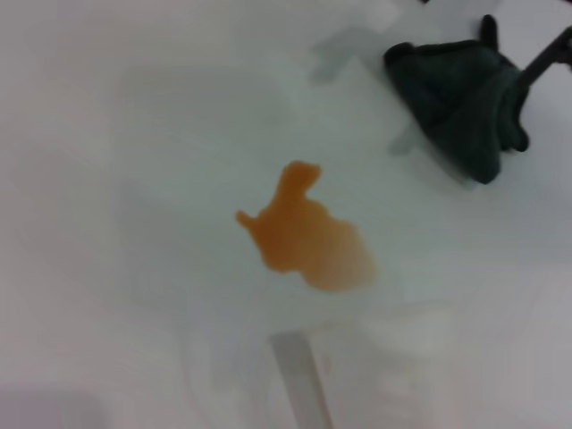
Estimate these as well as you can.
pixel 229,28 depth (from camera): 369 mm
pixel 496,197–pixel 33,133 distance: 287 mm
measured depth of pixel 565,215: 377 mm
